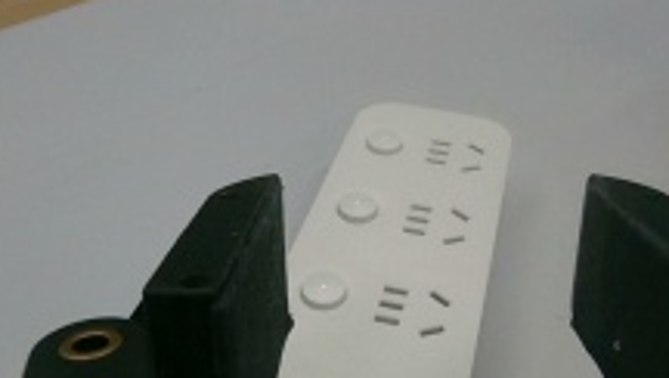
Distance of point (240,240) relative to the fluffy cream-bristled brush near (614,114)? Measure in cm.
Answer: No fluffy cream-bristled brush in view
Point (57,255) and point (196,351): which is further from the camera?
Answer: Point (57,255)
At which pixel can you see the strip, and how far away, in cm?
Answer: (382,339), 20.3 cm
